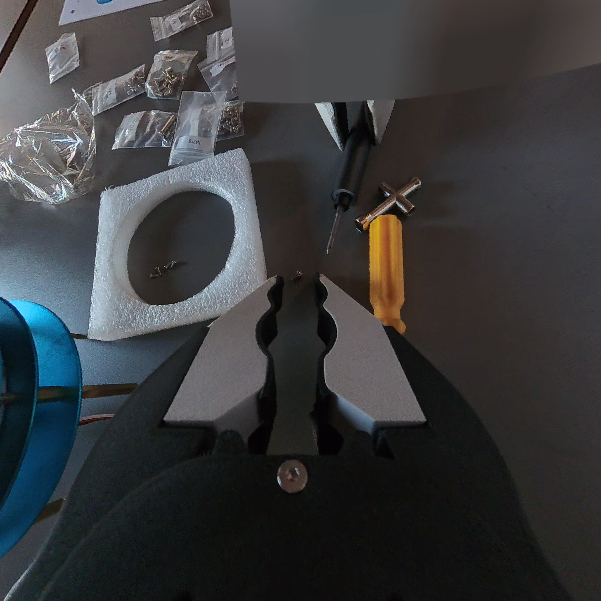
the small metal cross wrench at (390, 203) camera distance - 15.2 centimetres.
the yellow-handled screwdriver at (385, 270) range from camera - 13.4 centimetres.
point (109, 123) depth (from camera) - 23.8 centimetres.
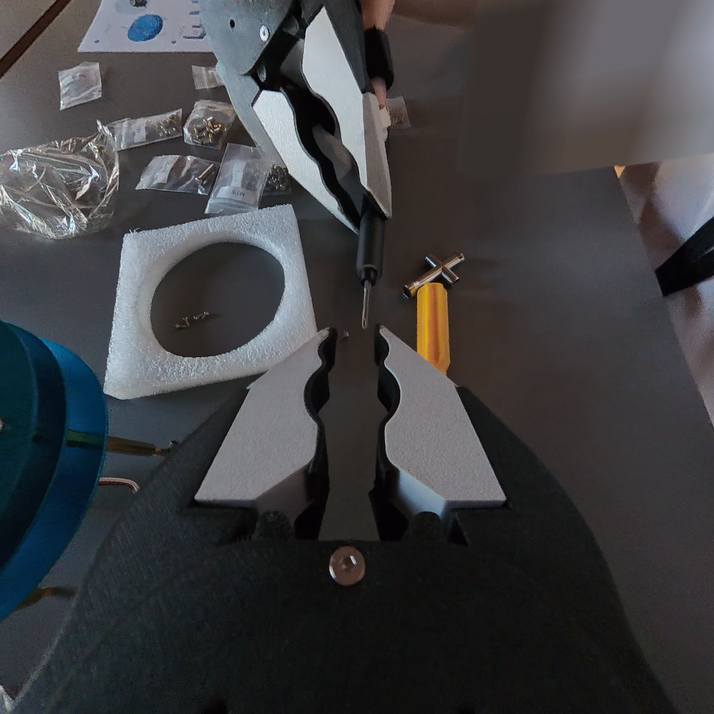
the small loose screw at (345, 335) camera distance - 18.2 centimetres.
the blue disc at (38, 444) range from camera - 10.0 centimetres.
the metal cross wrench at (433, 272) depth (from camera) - 18.9 centimetres.
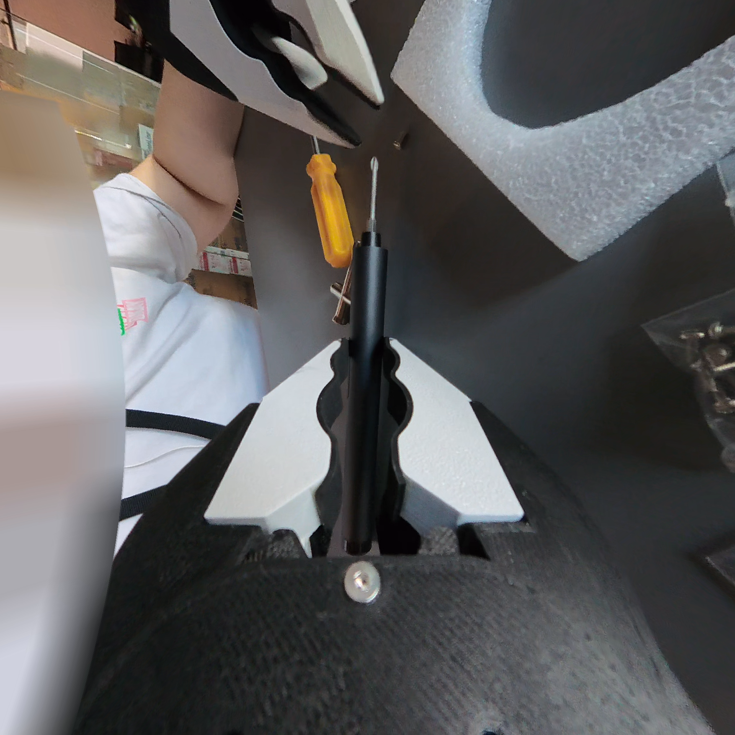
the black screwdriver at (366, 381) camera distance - 14.3 centimetres.
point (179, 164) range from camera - 31.9 centimetres.
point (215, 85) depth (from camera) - 15.2 centimetres.
